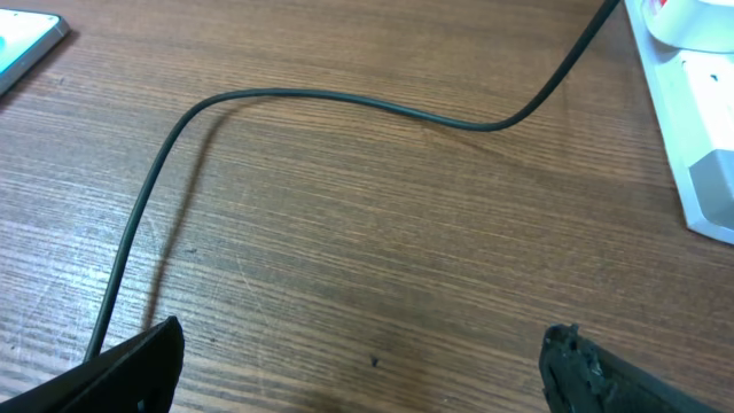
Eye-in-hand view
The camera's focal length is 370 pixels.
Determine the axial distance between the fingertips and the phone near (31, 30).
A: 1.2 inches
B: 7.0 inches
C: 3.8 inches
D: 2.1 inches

B

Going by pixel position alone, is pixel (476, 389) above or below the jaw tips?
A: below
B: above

A

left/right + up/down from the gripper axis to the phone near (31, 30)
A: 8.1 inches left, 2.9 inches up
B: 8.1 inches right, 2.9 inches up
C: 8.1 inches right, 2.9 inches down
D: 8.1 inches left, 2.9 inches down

A

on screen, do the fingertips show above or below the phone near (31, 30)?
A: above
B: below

B

